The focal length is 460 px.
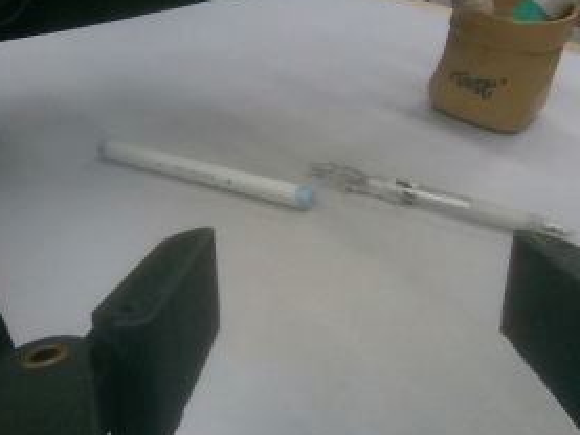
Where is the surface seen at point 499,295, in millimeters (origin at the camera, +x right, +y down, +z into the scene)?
(98, 37, 205)

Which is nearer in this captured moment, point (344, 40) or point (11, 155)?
point (11, 155)

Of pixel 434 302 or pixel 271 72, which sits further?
pixel 271 72

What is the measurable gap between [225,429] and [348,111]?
0.251 m

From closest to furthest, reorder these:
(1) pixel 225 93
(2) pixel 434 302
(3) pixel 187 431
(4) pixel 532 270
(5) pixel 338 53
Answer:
(4) pixel 532 270
(3) pixel 187 431
(2) pixel 434 302
(1) pixel 225 93
(5) pixel 338 53

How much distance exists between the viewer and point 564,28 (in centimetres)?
27.0

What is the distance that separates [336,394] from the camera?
173 millimetres

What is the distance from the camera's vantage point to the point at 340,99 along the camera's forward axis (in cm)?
36.4

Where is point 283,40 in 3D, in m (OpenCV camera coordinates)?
(-0.005, -0.179, 0.465)

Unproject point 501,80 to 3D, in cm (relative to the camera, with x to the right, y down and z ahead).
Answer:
(14.0, -9.0, 29.2)

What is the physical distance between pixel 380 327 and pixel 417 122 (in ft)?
0.625

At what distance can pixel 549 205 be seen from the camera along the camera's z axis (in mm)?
254

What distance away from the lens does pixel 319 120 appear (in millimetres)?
338

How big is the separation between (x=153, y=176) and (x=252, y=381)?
0.514 feet

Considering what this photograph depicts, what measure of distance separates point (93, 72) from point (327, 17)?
263 millimetres

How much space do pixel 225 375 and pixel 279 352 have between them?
0.077ft

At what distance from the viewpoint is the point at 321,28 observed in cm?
49.3

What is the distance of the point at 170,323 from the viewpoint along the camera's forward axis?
0.073 metres

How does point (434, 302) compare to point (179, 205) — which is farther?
point (179, 205)

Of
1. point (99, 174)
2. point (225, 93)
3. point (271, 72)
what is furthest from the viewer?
point (271, 72)

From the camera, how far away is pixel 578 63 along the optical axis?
41.1 cm

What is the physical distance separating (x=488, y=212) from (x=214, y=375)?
0.536ft

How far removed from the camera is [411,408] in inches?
6.54
